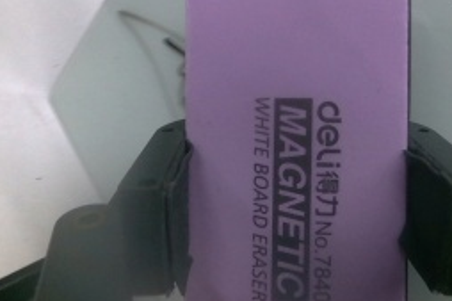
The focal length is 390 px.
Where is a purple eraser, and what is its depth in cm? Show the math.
Pixel: (296, 72)
Edge pixels: (192, 144), (403, 145)
Size in the image = √((403 - 192)² + (145 - 144)²) = 211 px
True size ≈ 4.2 cm
Distance from the camera = focal length × true size / size in the image = 390 × 4.2 / 211 = 7.8 cm
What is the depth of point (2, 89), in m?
0.19
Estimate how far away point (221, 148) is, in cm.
7.9
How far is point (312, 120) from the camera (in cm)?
7.7
